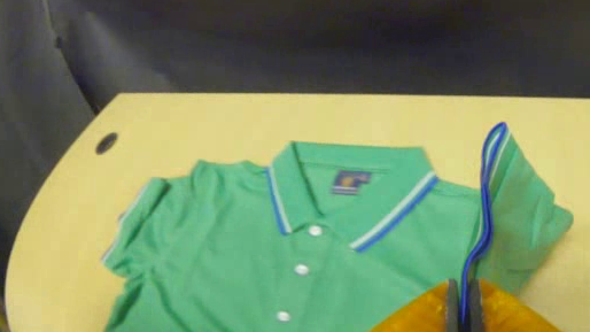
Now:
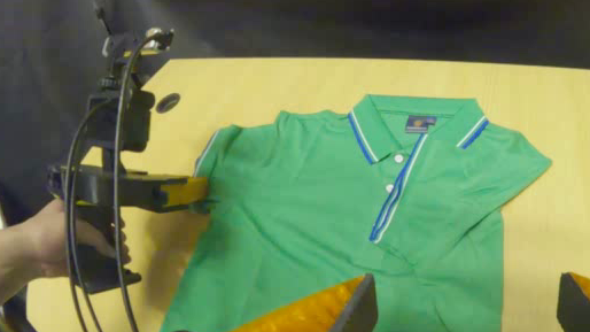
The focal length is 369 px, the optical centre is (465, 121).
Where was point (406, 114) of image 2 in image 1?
[335, 168]
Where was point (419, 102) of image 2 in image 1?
[352, 152]
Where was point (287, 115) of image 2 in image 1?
[205, 165]
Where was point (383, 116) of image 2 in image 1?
[307, 171]
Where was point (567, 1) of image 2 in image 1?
[547, 9]
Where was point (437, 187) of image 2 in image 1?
[362, 269]
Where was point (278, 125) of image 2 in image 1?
[193, 178]
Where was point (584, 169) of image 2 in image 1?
[569, 243]
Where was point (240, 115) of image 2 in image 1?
[167, 161]
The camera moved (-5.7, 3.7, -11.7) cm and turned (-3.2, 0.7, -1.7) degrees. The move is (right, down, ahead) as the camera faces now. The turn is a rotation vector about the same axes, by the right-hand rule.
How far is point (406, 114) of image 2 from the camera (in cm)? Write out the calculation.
In image 1: (335, 168)
Lens distortion: too large to triangulate
Depth ≈ 46.7 cm
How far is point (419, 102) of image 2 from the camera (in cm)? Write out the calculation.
In image 1: (352, 152)
Lens distortion: small
Corrected for the turn = (352, 152) rotated by (3.2, -0.7, 1.7) degrees = (347, 128)
Disparity in x = 347 - 419 = -72 px
Pixels from centre = 347 - 465 = -118 px
Depth = (focal length × move right - pixels from centre × move ahead) / disparity = (369 × (-5.7) - (-118) × (-11.7)) / (-72) = (-2103.3 - 1380.6) / (-72) = -3483.9 / (-72) = 48.4 cm
